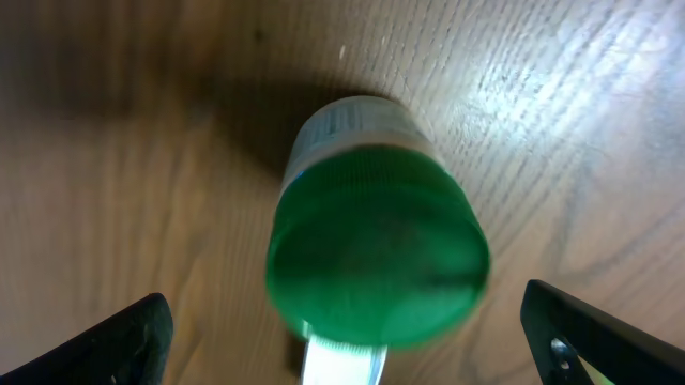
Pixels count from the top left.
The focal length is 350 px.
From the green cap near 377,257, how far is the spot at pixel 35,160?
approximately 189 mm

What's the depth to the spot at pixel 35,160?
approximately 176 mm

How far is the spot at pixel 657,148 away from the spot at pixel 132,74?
approximately 252 mm

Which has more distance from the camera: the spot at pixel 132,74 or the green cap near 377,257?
the spot at pixel 132,74

